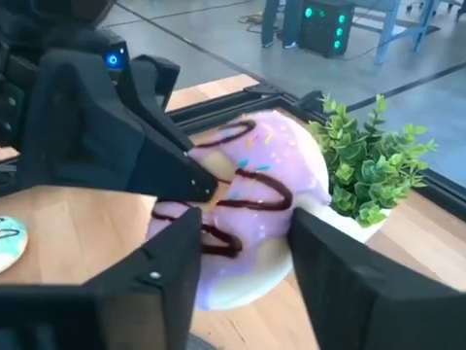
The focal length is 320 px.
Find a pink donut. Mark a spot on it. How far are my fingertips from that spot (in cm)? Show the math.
Where the fingertips would meet: at (248, 229), depth ≈ 10.9 cm
Pink donut: at (269, 147), depth ≈ 11.7 cm
Ahead = object depth − fingertip depth = 11.7 − 10.9 = 0.8 cm
Right of the fingertips ≈ 0.9 cm
Down from the fingertips ≈ -2.9 cm
Total distance = √(ahead² + right² + down²) = √(0.8² + 0.9² + (-2.9)²) = 3.1 cm
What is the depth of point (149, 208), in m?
0.441
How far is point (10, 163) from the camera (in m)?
0.492
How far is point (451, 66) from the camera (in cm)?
311.0
